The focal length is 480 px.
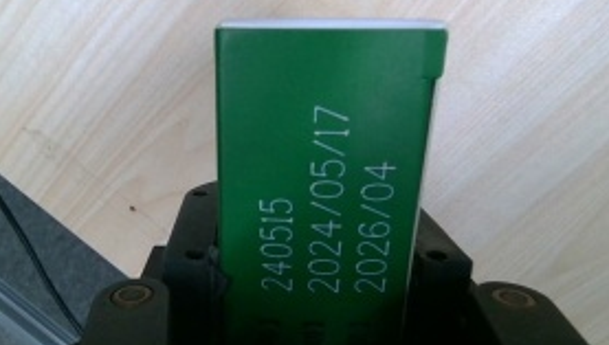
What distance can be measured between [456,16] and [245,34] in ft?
0.581

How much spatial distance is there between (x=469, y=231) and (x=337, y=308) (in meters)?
0.185

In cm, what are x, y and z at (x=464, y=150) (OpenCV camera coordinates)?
(7.5, -1.0, 23.6)

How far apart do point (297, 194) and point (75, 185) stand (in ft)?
0.668

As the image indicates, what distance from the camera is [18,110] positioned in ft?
0.748

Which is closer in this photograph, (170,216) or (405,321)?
(405,321)

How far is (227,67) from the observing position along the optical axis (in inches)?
2.64

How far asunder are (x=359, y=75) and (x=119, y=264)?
221 millimetres

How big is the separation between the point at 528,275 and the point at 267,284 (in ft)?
0.713

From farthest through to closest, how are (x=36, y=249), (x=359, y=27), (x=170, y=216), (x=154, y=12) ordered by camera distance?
(x=36, y=249)
(x=170, y=216)
(x=154, y=12)
(x=359, y=27)

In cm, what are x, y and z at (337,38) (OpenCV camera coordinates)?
(0.4, -1.8, 6.7)

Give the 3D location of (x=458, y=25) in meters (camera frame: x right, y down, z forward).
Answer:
(0.066, -0.064, 0.221)

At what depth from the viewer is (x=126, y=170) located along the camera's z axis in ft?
0.776

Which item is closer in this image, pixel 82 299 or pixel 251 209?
pixel 251 209

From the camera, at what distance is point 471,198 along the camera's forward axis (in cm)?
24.3

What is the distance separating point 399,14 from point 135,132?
0.135 metres

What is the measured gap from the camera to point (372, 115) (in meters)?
0.070

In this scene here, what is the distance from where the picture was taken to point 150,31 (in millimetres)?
219

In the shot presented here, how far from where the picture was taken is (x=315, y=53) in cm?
6.7

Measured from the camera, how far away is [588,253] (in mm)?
252

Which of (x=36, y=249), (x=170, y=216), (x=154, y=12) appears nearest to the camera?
(x=154, y=12)

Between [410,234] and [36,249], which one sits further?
[36,249]

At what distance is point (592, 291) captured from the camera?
25.8 cm
